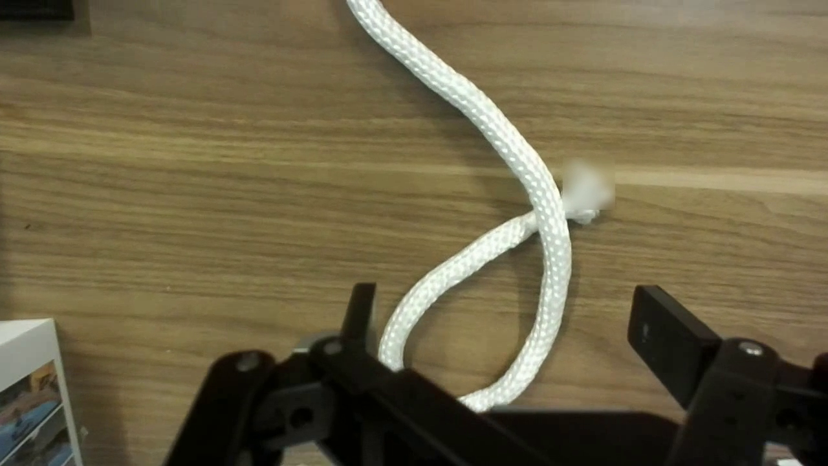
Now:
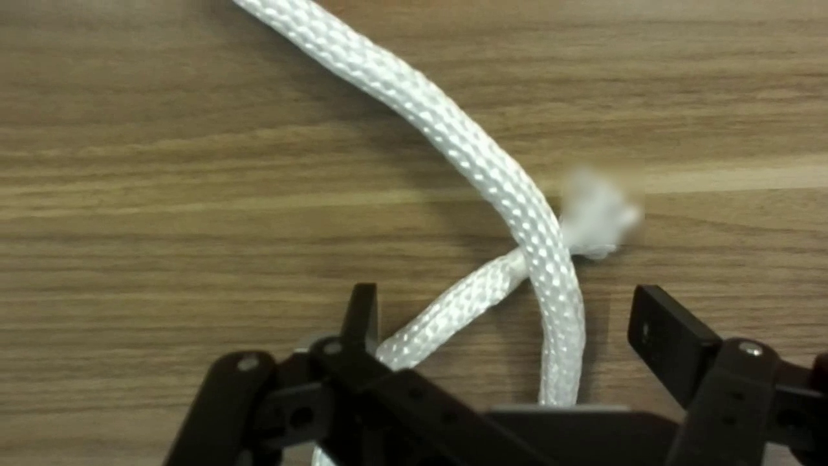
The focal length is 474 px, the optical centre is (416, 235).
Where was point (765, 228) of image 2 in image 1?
[697, 214]
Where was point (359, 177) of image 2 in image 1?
[433, 155]
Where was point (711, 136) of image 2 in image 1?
[665, 149]
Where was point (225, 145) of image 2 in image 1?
[349, 126]
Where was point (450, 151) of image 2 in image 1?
[496, 141]
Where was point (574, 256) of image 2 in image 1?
[568, 221]
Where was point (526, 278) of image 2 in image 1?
[536, 232]
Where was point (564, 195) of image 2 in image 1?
[565, 179]
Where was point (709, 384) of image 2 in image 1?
on the gripper
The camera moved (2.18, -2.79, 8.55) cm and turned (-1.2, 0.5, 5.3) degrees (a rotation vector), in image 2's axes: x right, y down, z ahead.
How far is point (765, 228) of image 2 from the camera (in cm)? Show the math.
In image 1: (697, 214)
Lens distortion: small
With the camera's turn undone = (697, 214) rotated by (1.2, -0.5, -5.3) degrees = (688, 179)
Disparity in x = 688 − 765 = -77 px
Pixels from centre = 688 − 416 = 272 px
Depth = (focal length × move right − pixels from centre × move ahead) ÷ disparity = (474 × 2.18 − 272 × 8.55) ÷ (-77) = (1033.32 − 2325.6) ÷ (-77) = -1292.28 ÷ (-77) = 16.8 cm
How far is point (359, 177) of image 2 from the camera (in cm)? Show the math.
In image 1: (433, 155)
Lens distortion: small
With the camera's turn undone = (433, 155) rotated by (1.2, -0.5, -5.3) degrees = (421, 144)
Disparity in x = 421 − 359 = 62 px
Pixels from centre = 421 − 416 = 5 px
Depth = (focal length × move right − pixels from centre × move ahead) ÷ disparity = (474 × 2.18 − 5 × 8.55) ÷ 62 = (1033.32 − 42.75) ÷ 62 = 990.57 ÷ 62 = 16.0 cm
